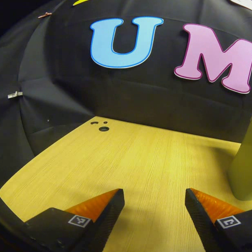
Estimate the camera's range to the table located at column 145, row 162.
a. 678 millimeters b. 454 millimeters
b
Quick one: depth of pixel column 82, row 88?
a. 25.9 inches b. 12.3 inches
a
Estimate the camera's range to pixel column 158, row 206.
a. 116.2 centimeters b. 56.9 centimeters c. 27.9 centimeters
c
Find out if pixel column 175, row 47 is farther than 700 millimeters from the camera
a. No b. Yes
a
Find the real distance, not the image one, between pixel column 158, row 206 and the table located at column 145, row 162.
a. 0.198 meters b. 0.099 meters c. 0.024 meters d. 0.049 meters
a
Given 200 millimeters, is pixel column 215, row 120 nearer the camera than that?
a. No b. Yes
a
